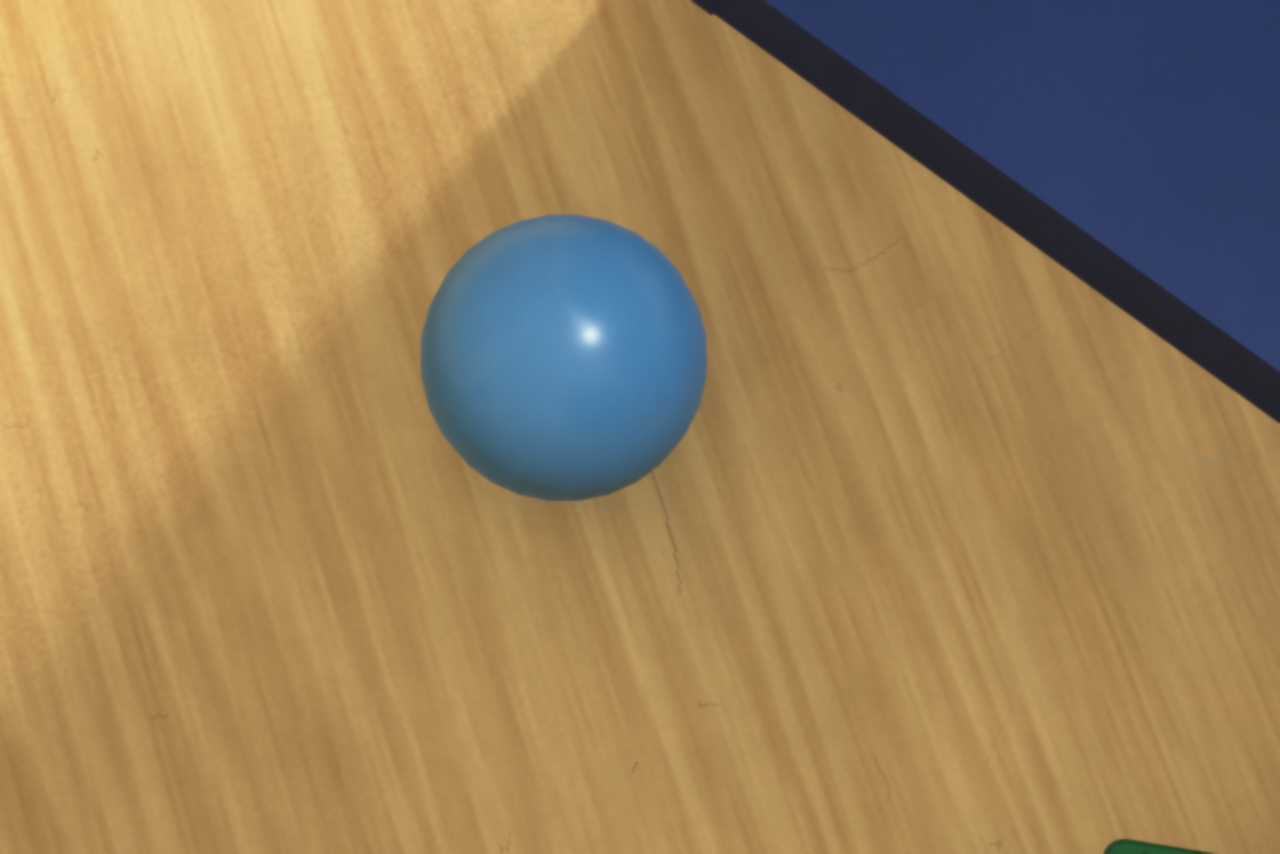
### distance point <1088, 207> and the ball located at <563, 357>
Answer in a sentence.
Going straight from point <1088, 207> to the ball located at <563, 357> covers 3.6 in.

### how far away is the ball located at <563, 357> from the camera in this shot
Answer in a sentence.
In camera coordinates, the ball located at <563, 357> has a depth of 22.6 in.

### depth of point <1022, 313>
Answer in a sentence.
In this image, the depth of point <1022, 313> is roughly 24.6 in.

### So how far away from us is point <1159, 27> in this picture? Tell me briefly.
The image puts point <1159, 27> at a depth of 24.7 in.

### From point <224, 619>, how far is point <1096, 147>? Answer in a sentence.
Point <1096, 147> lies at a distance from point <224, 619> of about 6.0 in.

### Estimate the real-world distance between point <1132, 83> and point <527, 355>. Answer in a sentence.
Measured point to point, point <1132, 83> and point <527, 355> are 4.4 in apart.

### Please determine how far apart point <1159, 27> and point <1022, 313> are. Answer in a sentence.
Taking depth into account, point <1159, 27> and point <1022, 313> are 2.0 in apart.

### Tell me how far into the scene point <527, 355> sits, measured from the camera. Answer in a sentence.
Seen from the camera, point <527, 355> lies at a depth of 22.7 in.

